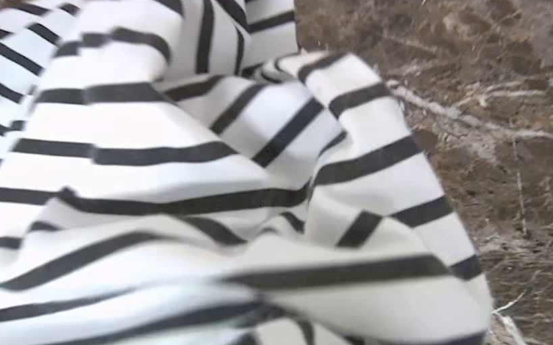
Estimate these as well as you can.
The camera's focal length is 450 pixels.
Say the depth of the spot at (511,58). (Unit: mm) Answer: 247mm
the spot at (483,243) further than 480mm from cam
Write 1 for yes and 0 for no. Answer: 0
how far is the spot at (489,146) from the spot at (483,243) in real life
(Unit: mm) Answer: 48mm
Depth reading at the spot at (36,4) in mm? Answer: 277mm
